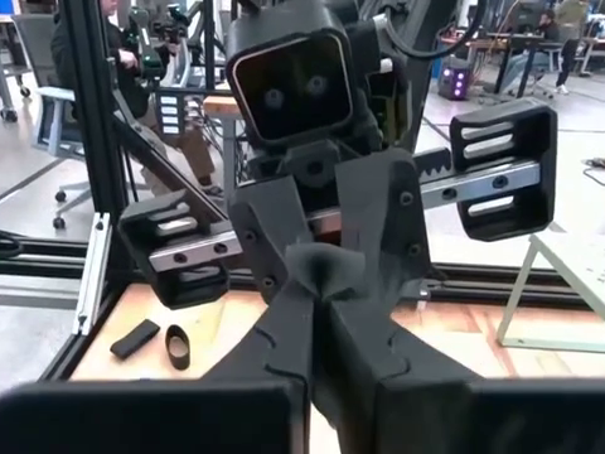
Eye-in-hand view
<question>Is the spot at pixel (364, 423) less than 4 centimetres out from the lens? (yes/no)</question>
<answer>No.</answer>
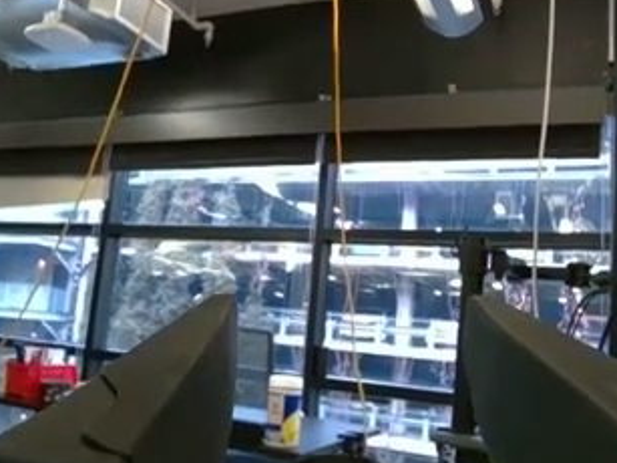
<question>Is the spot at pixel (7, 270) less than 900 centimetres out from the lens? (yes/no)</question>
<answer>Yes.</answer>
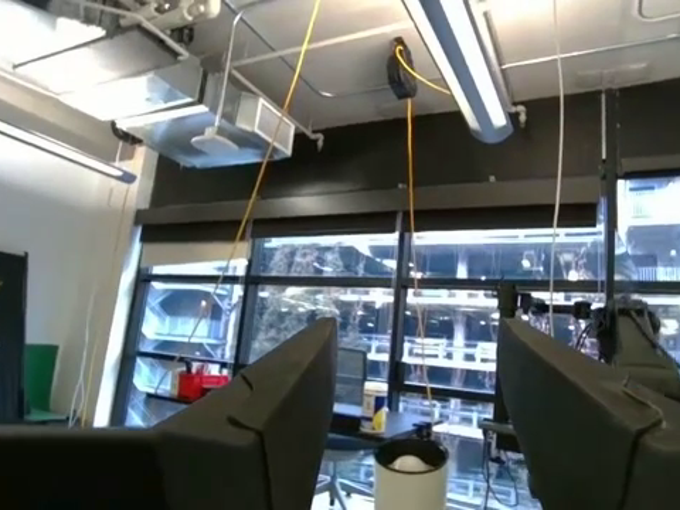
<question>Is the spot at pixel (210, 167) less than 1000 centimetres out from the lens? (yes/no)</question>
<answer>Yes.</answer>
